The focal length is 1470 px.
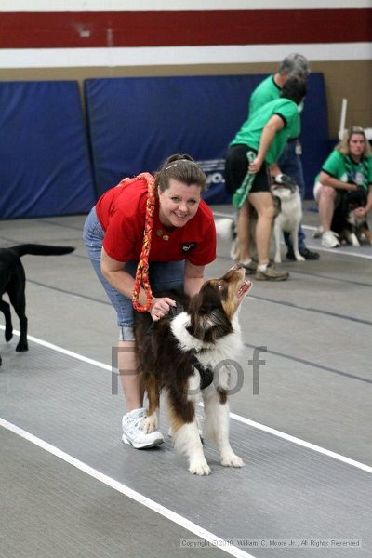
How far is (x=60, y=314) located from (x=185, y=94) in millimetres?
8137

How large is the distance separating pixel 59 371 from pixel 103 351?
2.03 feet

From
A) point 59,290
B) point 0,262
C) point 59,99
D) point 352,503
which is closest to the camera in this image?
point 352,503

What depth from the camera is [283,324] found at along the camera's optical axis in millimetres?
9365

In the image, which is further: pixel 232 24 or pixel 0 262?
pixel 232 24

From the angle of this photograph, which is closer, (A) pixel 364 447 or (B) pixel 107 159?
(A) pixel 364 447

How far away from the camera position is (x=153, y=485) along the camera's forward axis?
5.55 metres

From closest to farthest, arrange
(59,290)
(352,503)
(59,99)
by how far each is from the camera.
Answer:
(352,503)
(59,290)
(59,99)

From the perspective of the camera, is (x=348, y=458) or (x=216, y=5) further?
(x=216, y=5)

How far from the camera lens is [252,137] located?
1144 cm

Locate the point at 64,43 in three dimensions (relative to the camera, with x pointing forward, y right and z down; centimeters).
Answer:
(1679, -139, -270)

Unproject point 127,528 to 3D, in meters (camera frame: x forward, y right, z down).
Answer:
(4.95, -0.20, 0.84)

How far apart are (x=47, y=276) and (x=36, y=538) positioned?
7074 mm

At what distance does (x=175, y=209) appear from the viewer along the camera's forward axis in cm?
540

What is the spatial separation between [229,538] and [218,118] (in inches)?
521

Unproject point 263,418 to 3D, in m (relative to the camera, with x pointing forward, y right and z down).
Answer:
(6.71, 0.36, 0.64)

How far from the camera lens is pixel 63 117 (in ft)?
54.7

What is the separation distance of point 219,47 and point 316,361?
10.5m

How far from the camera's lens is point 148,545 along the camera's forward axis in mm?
4742

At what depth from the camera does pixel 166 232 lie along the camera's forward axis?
5.64 meters

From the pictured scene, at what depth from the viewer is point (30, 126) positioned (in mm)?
16467

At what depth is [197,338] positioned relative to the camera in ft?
18.1

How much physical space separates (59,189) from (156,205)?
11218 millimetres
